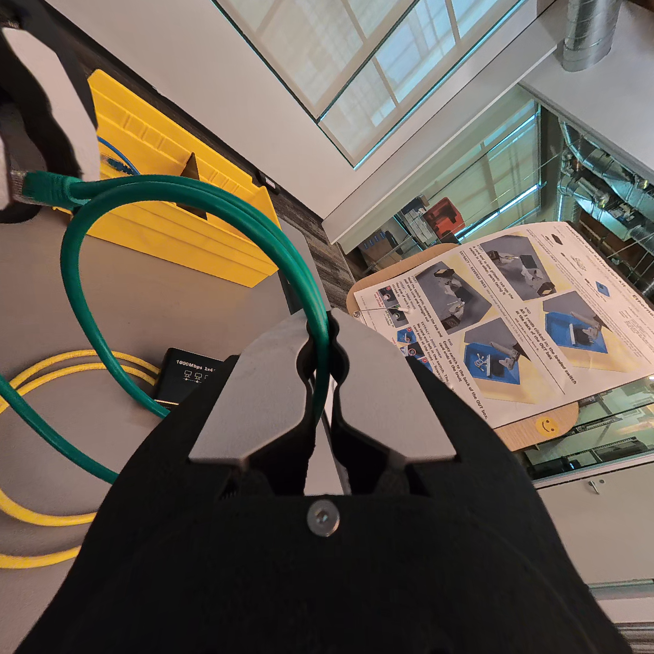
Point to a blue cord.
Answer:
(117,161)

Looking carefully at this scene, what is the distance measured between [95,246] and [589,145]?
431.2cm

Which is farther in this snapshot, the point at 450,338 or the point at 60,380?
the point at 450,338

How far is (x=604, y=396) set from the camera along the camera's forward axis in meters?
4.696

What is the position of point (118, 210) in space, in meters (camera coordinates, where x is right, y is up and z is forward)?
(-0.239, 0.133, 0.315)

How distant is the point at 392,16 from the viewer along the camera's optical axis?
225.8 centimetres

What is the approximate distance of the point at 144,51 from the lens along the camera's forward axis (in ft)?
6.305

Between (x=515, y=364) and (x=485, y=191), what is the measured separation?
16.960 feet

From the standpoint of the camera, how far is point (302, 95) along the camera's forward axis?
2.501 metres

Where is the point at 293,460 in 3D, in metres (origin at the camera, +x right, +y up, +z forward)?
(-0.009, -0.035, 0.072)

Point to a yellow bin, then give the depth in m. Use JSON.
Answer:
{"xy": [170, 219], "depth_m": 0.341}

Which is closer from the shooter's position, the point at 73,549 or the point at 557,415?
the point at 73,549

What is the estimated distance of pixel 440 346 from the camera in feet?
1.423

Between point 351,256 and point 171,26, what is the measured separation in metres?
2.728

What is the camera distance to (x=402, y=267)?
508 mm

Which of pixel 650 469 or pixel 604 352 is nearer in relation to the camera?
pixel 604 352

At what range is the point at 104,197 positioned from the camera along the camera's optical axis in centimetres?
9.8

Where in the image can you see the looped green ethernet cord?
(74, 283)

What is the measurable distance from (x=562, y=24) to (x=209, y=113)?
315.2 cm

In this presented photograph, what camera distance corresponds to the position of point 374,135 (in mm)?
3042
